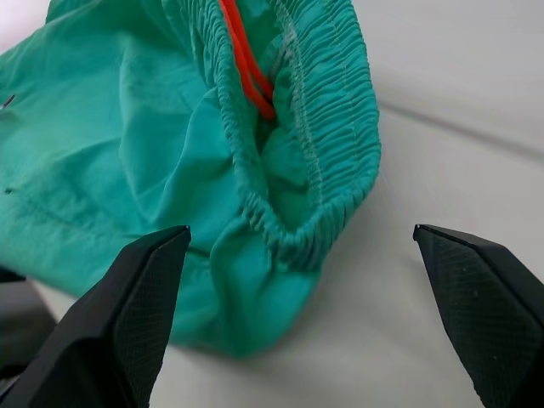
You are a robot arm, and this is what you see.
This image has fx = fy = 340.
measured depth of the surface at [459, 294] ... 80 millimetres
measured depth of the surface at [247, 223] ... 106 millimetres
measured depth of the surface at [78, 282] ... 131 millimetres
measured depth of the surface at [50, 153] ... 173 millimetres
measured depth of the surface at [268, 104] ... 152 millimetres
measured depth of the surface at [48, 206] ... 152 millimetres
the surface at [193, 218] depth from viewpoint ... 125 millimetres
